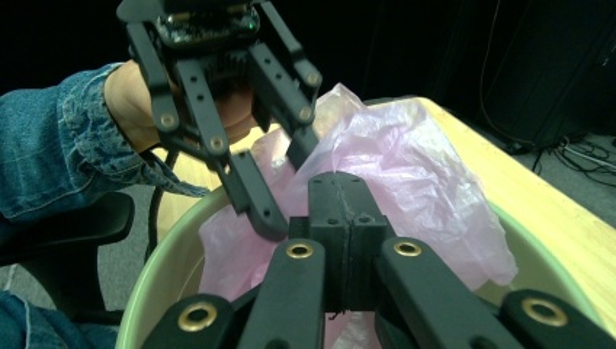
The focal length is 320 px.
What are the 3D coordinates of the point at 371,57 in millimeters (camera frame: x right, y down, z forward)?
(300, -549, 1481)

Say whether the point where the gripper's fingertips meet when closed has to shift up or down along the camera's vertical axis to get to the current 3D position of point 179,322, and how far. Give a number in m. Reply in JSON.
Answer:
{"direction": "down", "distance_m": 0.019}

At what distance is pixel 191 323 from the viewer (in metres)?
0.054

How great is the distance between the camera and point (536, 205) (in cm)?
47.9

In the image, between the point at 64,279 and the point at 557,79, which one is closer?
the point at 64,279

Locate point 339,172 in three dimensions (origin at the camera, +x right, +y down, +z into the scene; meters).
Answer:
(0.013, -0.001, 0.129)

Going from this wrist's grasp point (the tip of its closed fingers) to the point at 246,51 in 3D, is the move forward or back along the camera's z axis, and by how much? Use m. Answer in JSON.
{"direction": "forward", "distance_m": 0.051}

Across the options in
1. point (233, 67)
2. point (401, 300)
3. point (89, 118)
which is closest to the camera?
point (401, 300)

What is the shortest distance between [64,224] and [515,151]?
188.4cm

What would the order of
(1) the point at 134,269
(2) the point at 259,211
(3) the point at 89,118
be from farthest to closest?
(1) the point at 134,269 → (3) the point at 89,118 → (2) the point at 259,211

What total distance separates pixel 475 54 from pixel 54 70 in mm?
1713

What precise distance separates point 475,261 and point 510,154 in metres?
1.836

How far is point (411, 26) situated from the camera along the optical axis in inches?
57.28

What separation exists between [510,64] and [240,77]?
5.454 ft

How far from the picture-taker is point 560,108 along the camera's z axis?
1.432 m

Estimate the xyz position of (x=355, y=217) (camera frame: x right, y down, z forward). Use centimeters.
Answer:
(1.3, 1.1, 8.3)

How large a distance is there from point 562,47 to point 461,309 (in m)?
1.713

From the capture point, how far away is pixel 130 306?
0.140 meters

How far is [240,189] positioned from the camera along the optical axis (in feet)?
0.452

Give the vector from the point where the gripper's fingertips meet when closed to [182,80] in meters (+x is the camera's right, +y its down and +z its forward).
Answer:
(-0.067, -0.050, 0.033)

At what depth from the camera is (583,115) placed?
159.9 cm

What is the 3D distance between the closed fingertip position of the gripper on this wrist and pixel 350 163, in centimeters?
3.8

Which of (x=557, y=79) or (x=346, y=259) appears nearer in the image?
(x=346, y=259)

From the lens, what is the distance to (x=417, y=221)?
12.3 centimetres

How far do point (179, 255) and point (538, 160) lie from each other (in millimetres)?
1882

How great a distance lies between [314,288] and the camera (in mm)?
59

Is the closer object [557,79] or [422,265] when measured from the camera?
[422,265]
